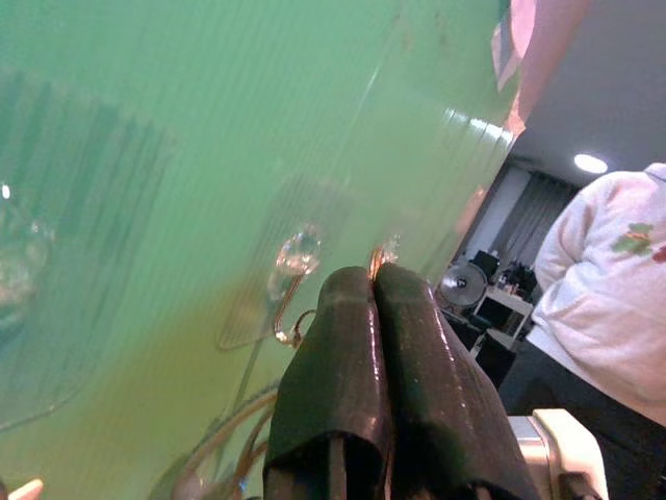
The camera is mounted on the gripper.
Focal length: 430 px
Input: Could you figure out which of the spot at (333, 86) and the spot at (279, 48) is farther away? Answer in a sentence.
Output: The spot at (333, 86) is deeper.
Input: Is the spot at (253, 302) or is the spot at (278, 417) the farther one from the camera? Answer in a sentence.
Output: I'd go with the spot at (253, 302).
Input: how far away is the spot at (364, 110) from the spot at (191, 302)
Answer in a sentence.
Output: My estimate is 7.0 cm.
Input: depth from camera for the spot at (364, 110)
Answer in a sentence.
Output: It's roughly 12.1 cm from the lens.
